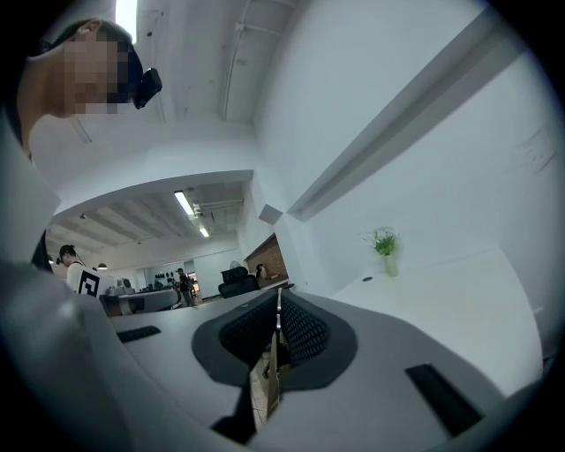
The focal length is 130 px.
Input: Between point (x=258, y=271) and point (x=334, y=110), what's closest to the camera?
Output: point (x=334, y=110)
Input: What margin of depth does point (x=242, y=201) have over point (x=202, y=160), in meters?
Output: 2.41
Input: which is nearer, point (x=244, y=116) or point (x=299, y=169)
Output: point (x=299, y=169)
Input: Determine whether point (x=288, y=133) is positioned at a distance of less than 2 m from the camera. Reply YES or NO.
Output: YES
Input: Distance, point (x=299, y=169) to point (x=202, y=160), in meters?
Output: 1.22
